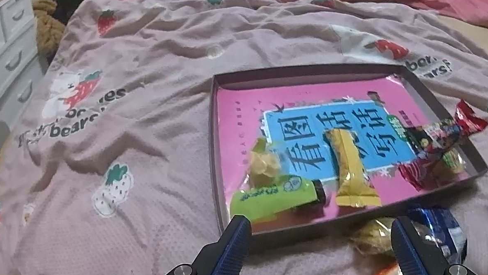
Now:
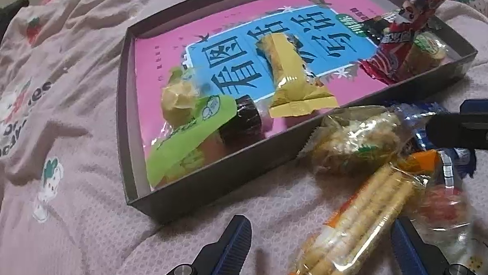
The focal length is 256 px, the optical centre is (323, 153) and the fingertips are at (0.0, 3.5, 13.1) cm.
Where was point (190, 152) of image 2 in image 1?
[272, 213]
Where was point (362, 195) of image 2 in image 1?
[391, 272]
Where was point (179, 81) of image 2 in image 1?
[267, 153]
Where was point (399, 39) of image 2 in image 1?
[432, 158]
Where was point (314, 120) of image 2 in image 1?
[363, 214]
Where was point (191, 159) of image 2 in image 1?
[269, 215]
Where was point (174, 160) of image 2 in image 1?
[258, 216]
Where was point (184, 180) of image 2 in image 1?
[264, 234]
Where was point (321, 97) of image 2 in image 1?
[371, 196]
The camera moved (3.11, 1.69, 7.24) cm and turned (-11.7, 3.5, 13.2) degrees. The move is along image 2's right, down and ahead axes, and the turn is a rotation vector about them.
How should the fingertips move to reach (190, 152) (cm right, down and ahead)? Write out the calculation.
In image 1: (272, 213)
Lens distortion: too large to triangulate
Estimated depth ≈ 13.3 cm
Right of the camera ≈ -7.6 cm
Down from the camera ≈ 0.0 cm
Offset = (right, down, depth) - fingertips = (-7.6, 0.0, 13.3) - (0.0, 3.5, 13.1) = (-7.6, -3.5, 0.2) cm
Between the fingers? no
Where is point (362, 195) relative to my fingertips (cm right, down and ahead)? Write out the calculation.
In image 1: (391, 272)
Lens distortion: too large to triangulate
Estimated depth ≈ 12.5 cm
Right of the camera = (x - centre x) * depth / focal length = (362 - 323) * 12.5 / 256 = 1.9 cm
Down from the camera = (y - centre y) * depth / focal length = (195 - 153) * 12.5 / 256 = 2.1 cm
Offset = (right, down, depth) - fingertips = (1.9, 2.1, 12.5) - (0.0, 3.5, 13.1) = (1.9, -1.4, -0.6) cm
Between the fingers? maybe
